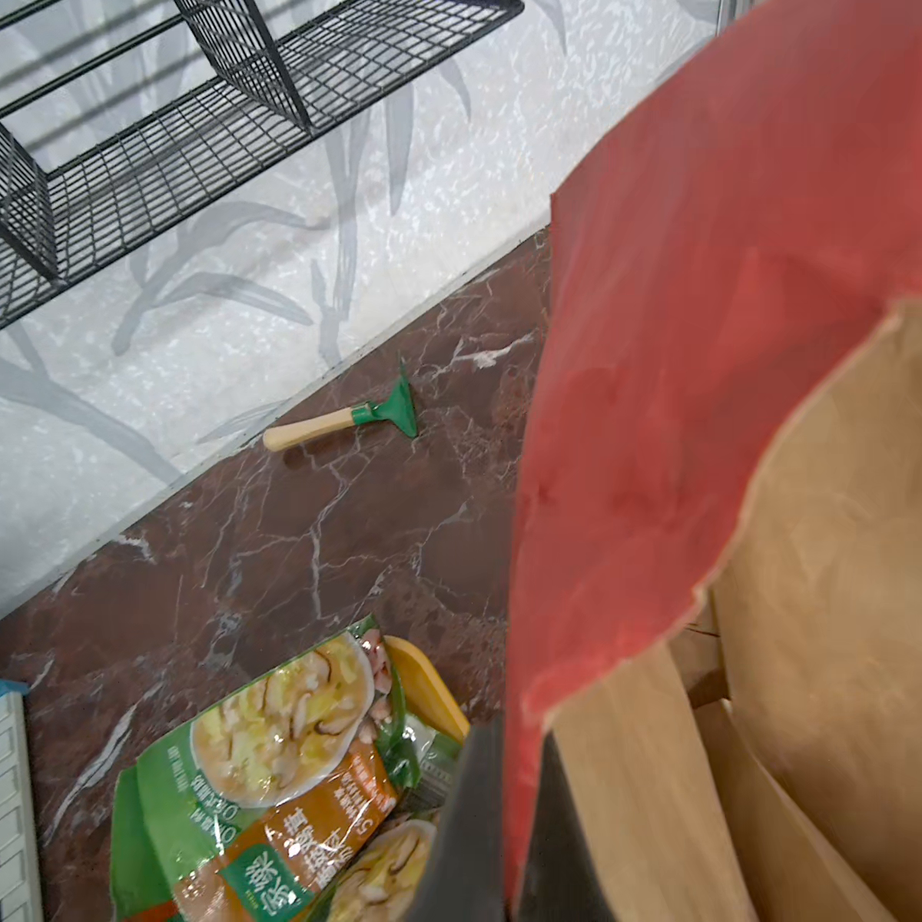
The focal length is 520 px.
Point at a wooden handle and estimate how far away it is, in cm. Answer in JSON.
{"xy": [293, 433], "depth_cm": 50.3}
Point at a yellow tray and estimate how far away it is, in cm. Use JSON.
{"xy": [432, 702], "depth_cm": 34.0}
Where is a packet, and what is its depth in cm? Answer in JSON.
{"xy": [253, 801], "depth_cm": 28.7}
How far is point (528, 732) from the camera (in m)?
0.068
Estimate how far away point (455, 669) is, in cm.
39.4
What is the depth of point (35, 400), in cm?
43.3
